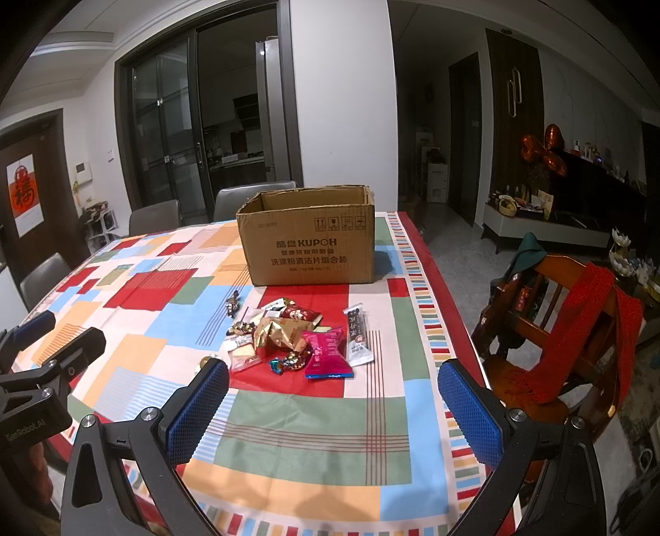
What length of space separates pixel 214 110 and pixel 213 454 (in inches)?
167.35

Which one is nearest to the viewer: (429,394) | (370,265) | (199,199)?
(429,394)

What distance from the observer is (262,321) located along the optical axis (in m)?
0.37

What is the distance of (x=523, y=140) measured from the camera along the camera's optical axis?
164.4 centimetres

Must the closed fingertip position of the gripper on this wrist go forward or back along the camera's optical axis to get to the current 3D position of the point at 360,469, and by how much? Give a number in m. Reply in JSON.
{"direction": "forward", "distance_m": 0.070}

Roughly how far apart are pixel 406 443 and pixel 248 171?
3.80 meters

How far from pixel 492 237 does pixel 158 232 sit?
109.73 inches

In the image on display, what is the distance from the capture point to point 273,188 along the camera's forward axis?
898 mm

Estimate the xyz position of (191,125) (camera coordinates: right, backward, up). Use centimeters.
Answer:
(-103.9, -136.8, 115.8)

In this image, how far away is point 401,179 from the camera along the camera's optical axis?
1.47 meters

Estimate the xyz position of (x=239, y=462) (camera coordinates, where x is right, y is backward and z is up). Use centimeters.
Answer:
(-9.9, -20.4, -18.7)

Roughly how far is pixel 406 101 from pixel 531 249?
12.432 feet

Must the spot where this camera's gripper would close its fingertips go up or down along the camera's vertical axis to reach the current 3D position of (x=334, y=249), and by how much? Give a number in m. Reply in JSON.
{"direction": "up", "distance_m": 0.095}

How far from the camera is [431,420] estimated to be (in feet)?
0.77

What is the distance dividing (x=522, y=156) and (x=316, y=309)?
2630 mm

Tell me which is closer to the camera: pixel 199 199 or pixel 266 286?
pixel 266 286

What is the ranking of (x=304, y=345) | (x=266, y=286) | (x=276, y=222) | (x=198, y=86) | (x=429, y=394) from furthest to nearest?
(x=198, y=86), (x=266, y=286), (x=276, y=222), (x=304, y=345), (x=429, y=394)

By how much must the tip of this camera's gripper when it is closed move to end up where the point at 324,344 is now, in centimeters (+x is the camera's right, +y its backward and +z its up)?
(-1.3, -17.6, -3.8)

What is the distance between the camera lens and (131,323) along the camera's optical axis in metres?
0.40

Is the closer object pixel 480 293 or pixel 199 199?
pixel 480 293

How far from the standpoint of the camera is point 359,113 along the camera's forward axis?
124.4 centimetres

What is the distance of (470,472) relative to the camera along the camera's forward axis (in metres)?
0.17

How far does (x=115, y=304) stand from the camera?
18.09 inches

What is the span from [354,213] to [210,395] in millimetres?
348

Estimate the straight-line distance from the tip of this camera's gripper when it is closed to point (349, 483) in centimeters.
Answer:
16.4

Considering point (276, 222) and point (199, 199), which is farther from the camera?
point (199, 199)

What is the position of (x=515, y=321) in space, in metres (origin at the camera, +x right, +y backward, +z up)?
(0.425, -0.484, -0.087)
